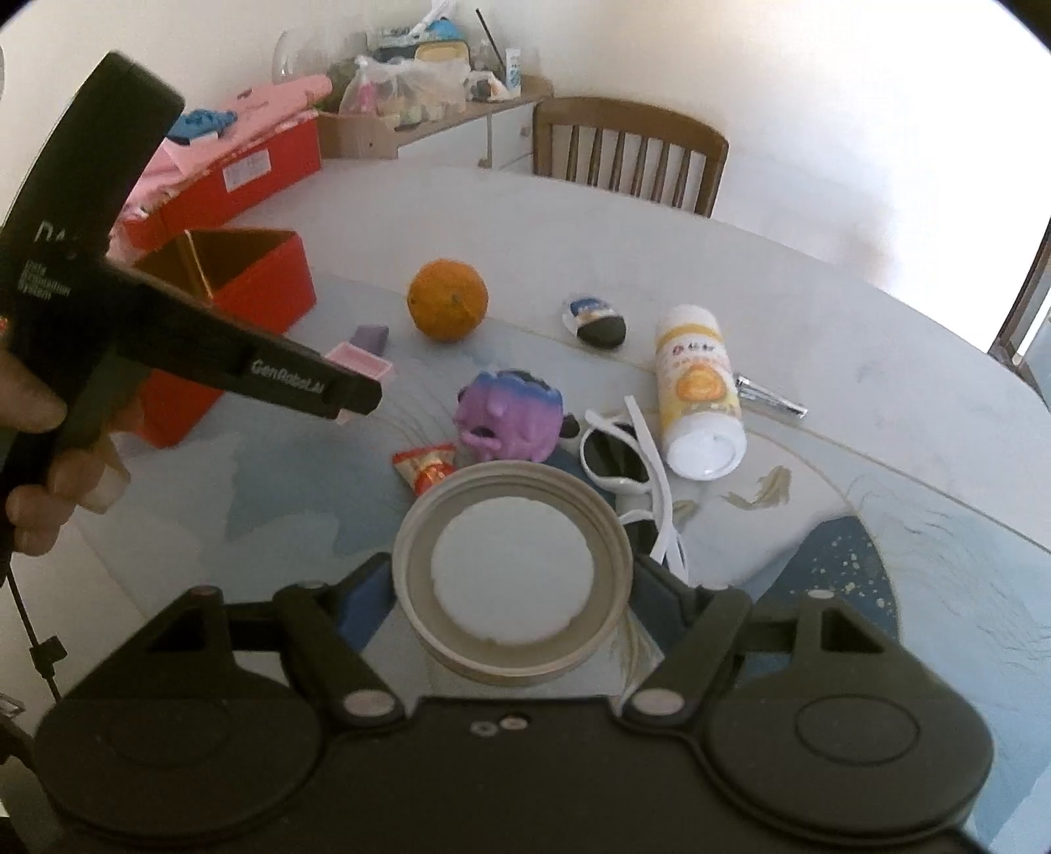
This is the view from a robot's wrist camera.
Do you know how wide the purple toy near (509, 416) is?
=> 5.2cm.
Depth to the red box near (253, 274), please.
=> 28.8cm.
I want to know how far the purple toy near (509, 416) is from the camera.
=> 22.4cm.
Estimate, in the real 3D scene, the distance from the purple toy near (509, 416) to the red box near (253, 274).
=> 21.8cm.
